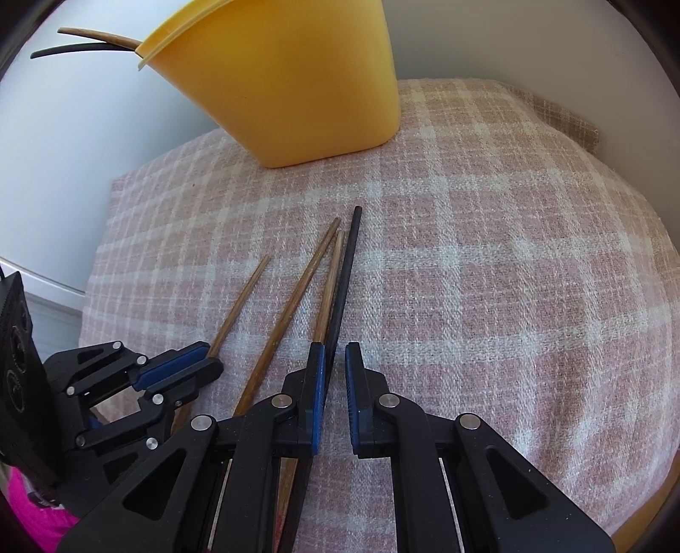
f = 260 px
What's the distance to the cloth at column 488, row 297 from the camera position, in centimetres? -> 11.3
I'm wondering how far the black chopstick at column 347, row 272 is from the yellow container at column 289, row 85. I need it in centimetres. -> 10.8
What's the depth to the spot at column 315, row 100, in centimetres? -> 12.0
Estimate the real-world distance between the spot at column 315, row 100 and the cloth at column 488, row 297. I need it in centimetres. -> 13.9
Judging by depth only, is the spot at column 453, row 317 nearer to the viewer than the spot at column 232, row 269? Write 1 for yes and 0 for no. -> 1
